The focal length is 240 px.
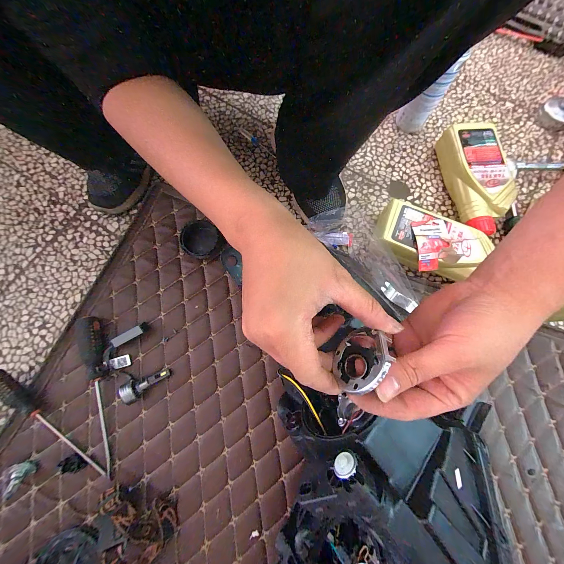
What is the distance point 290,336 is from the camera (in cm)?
15.1

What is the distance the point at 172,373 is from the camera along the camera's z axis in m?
0.414

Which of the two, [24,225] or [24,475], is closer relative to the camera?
[24,475]

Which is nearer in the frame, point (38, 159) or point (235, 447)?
point (235, 447)

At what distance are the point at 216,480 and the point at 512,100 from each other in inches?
40.59

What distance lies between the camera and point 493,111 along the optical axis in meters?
0.589

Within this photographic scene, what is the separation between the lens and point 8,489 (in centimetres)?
34.4

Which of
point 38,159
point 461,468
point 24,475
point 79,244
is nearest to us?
point 461,468

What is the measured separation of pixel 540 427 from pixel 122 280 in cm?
77.1

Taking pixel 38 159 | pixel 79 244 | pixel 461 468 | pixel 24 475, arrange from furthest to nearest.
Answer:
1. pixel 38 159
2. pixel 79 244
3. pixel 24 475
4. pixel 461 468

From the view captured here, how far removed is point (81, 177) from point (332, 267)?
61.4 cm

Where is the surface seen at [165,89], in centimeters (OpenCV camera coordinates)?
(-11.8, -19.4, 24.5)

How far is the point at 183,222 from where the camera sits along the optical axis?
0.478 m

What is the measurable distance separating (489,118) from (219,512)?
97.3 centimetres

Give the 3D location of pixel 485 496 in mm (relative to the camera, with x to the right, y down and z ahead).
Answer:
(216, 227, 257)

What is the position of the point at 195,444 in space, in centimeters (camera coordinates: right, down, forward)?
(-13.9, 26.1, 39.0)

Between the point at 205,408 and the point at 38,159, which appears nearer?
the point at 205,408

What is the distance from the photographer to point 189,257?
0.466 m

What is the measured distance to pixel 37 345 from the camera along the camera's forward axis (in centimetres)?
43.2

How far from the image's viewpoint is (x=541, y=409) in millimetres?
410

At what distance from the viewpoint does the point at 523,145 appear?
1.869 ft

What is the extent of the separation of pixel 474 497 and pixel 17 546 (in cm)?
60.6

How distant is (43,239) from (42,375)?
262mm
